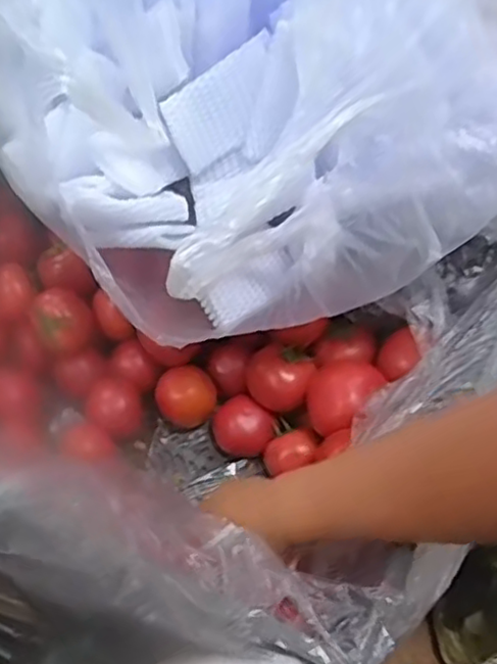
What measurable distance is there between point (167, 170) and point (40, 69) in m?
0.138

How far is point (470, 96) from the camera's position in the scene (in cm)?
63.3

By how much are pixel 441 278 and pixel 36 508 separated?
0.419m

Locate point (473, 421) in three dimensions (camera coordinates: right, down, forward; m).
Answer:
(0.129, 0.057, 0.415)

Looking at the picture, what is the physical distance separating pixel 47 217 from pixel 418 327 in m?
0.347

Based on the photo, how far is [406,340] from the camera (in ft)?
2.256

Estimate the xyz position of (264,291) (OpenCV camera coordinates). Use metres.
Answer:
(0.010, -0.029, 0.628)

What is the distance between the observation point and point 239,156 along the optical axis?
65.6cm

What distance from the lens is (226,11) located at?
68.2 cm

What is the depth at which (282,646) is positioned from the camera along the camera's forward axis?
0.388 metres

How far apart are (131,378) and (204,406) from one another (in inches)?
3.53

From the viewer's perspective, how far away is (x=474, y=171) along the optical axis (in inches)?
23.23

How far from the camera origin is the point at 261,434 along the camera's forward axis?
0.710 m

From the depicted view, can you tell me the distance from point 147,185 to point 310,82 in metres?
0.154

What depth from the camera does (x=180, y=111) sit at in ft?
2.112

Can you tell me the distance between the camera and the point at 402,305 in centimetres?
66.0

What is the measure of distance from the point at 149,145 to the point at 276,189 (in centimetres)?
13.2

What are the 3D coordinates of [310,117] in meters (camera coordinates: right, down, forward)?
(0.041, -0.153, 0.571)
